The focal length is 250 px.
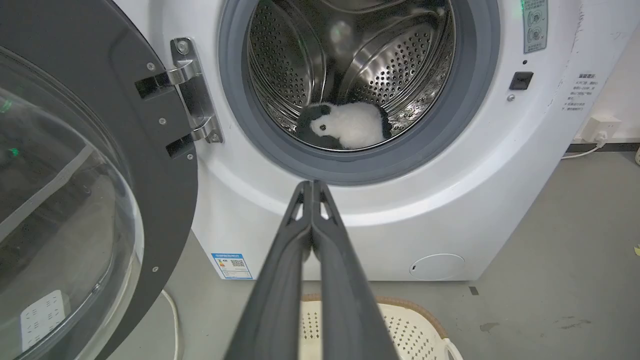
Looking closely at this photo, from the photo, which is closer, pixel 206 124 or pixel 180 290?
pixel 206 124

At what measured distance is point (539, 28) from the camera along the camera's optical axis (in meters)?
0.255

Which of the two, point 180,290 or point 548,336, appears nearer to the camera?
point 548,336

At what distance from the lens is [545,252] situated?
620 mm

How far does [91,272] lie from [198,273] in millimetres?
407

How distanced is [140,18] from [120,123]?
0.394 ft

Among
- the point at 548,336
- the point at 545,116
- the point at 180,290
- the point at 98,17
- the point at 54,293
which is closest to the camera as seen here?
the point at 98,17

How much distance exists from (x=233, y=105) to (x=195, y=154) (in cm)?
8.2

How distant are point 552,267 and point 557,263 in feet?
0.083

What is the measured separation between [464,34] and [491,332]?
1.888 feet

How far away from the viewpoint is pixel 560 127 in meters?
0.304

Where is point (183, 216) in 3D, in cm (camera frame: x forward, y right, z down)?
(33.0, -18.0, 5.8)

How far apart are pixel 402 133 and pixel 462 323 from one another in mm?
435

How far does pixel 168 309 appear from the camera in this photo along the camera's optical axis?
1.886 feet

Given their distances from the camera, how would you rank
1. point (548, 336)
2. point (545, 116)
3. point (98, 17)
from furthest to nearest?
1. point (548, 336)
2. point (545, 116)
3. point (98, 17)

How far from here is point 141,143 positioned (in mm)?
258

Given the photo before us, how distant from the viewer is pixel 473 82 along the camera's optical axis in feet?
0.966

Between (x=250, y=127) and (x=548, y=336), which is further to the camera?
(x=548, y=336)

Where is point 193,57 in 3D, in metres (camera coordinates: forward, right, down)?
(0.292, -0.148, -0.141)

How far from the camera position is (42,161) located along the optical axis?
205mm

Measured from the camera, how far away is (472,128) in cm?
33.6

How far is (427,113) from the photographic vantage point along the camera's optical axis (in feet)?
1.269

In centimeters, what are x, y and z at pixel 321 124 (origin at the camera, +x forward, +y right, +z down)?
(52.6, 1.0, -10.6)
